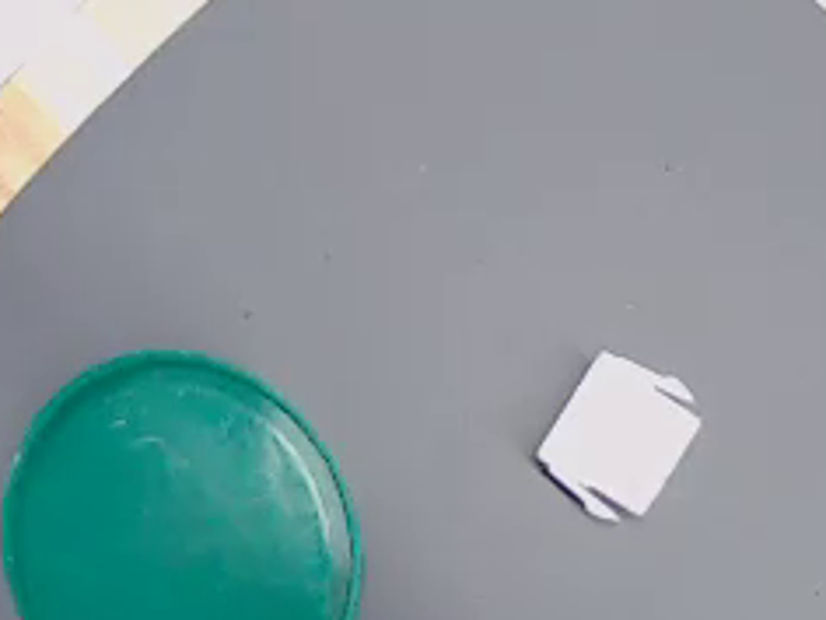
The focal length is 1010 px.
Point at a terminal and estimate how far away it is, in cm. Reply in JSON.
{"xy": [617, 439], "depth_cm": 19.7}
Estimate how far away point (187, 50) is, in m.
0.231
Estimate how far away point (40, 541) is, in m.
0.198
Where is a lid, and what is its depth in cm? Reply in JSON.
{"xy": [180, 544], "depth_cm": 19.9}
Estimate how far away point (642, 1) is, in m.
0.230
